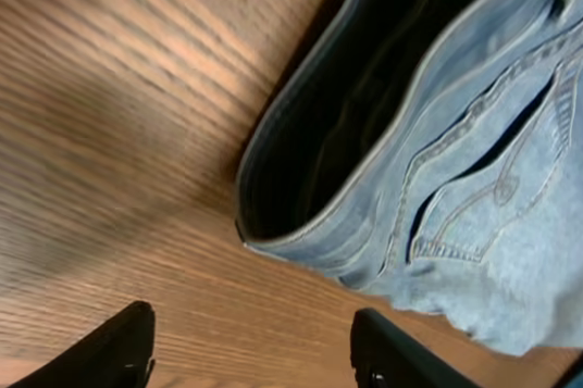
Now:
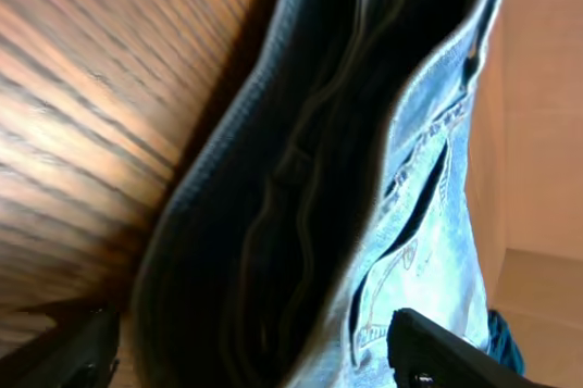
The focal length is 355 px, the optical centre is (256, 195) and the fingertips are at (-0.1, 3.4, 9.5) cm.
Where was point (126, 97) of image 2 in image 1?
[245, 36]
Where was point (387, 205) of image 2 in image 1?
[457, 133]
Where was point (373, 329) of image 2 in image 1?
[442, 247]
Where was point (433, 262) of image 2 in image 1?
[544, 207]
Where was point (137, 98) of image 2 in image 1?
[252, 36]
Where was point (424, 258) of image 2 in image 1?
[529, 199]
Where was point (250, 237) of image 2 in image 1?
[326, 144]
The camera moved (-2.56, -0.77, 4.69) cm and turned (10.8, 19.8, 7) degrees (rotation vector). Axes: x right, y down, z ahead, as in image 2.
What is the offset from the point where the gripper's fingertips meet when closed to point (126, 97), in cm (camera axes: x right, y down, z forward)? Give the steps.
Same point in image 1: (245, 36)
Lens distortion: small
Without the rotation = (245, 36) rotated by (-10.8, -19.8, -7) degrees = (104, 112)
Disparity in x = 104 − 126 = -22 px
Pixels from centre = 104 − 256 = -152 px
Depth = (focal length × move right − pixels from centre × move ahead) ÷ disparity = (355 × (-2.56) − (-152) × 4.69) ÷ (-22) = (-908.8 − (-712.88)) ÷ (-22) = -195.92 ÷ (-22) = 8.9 cm
Right of the camera = (x − centre x) × depth ÷ focal length = (126 − 256) × 8.9 ÷ 355 = -3.3 cm
Down from the camera = (y − centre y) × depth ÷ focal length = (97 − 195) × 8.9 ÷ 355 = -2.5 cm
From the fingertips = (right, down, depth) − fingertips = (-3.3, -2.5, 8.9) − (-0.1, 3.4, 9.5) = (-3.2, -5.9, -0.6) cm
If I closed now, would that point be between the fingertips? no
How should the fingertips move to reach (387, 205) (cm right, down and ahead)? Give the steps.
Same point in image 1: (457, 133)
Lens distortion: small
Without the rotation = (457, 133) rotated by (-10.8, -19.8, -7) degrees = (311, 190)
Disparity in x = 311 − 387 = -76 px
Pixels from centre = 311 − 256 = 55 px
Depth = (focal length × move right − pixels from centre × move ahead) ÷ disparity = (355 × (-2.56) − 55 × 4.69) ÷ (-76) = (-908.8 − 257.95) ÷ (-76) = -1166.75 ÷ (-76) = 15.4 cm
Right of the camera = (x − centre x) × depth ÷ focal length = (387 − 256) × 15.4 ÷ 355 = 5.7 cm
Down from the camera = (y − centre y) × depth ÷ focal length = (205 − 195) × 15.4 ÷ 355 = 0.4 cm
From the fingertips = (right, down, depth) − fingertips = (5.7, 0.4, 15.4) − (-0.1, 3.4, 9.5) = (5.8, -3.0, 5.9) cm
If I closed now, would that point be between the fingertips? no
